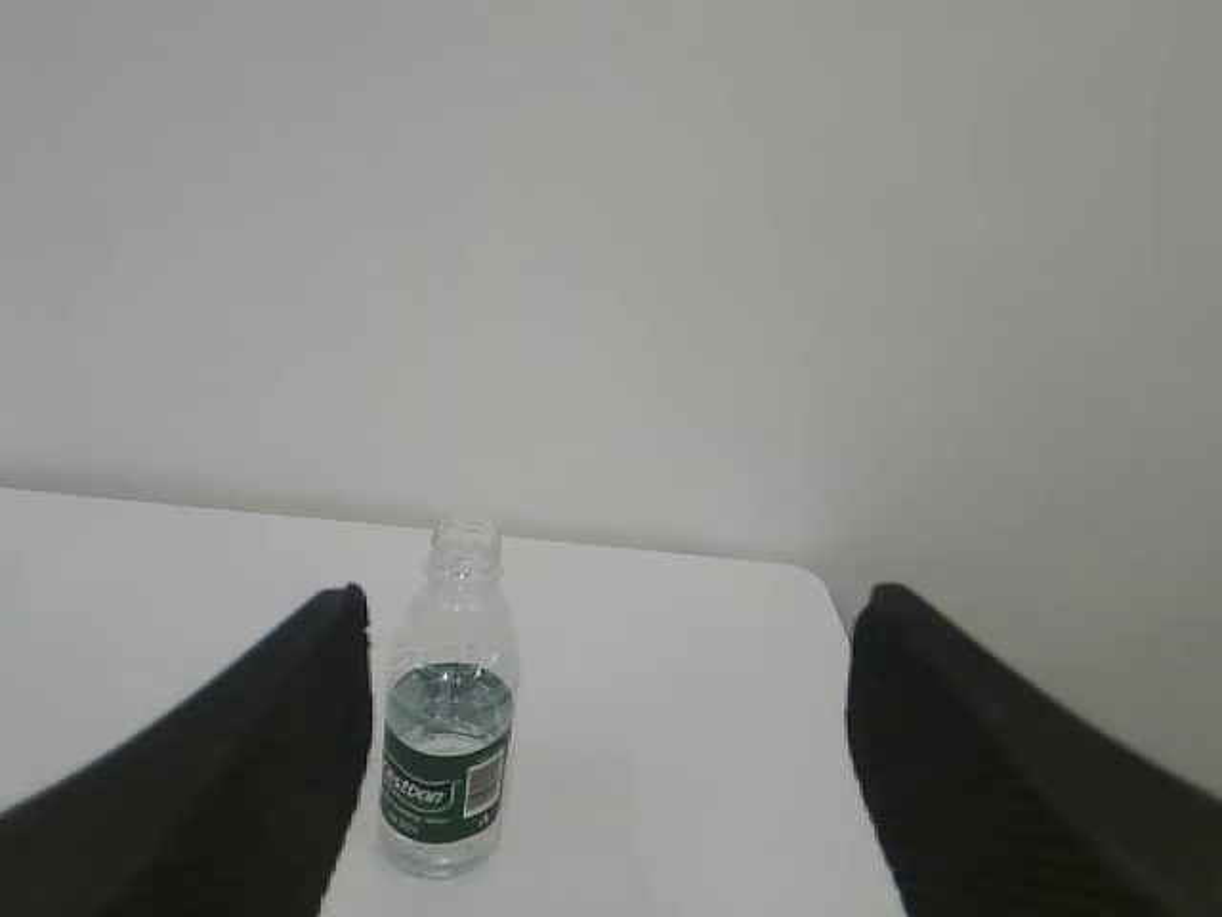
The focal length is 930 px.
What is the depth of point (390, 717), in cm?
40.6
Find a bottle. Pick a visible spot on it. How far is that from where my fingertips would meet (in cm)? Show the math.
Where the fingertips would meet: at (606, 618), depth: about 12.1 cm
Bottle: at (451, 679), depth: about 39.5 cm
Forward = object depth - fingertip depth = 39.5 - 12.1 = 27.4 cm
Right of the fingertips: about -6.8 cm
Down from the fingertips: about 8.3 cm
Total distance = sqrt(forward^2 + right^2 + down^2) = sqrt(27.4^2 + (-6.8)^2 + 8.3^2) = 29.4 cm
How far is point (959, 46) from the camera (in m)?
0.54
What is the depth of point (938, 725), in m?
0.09
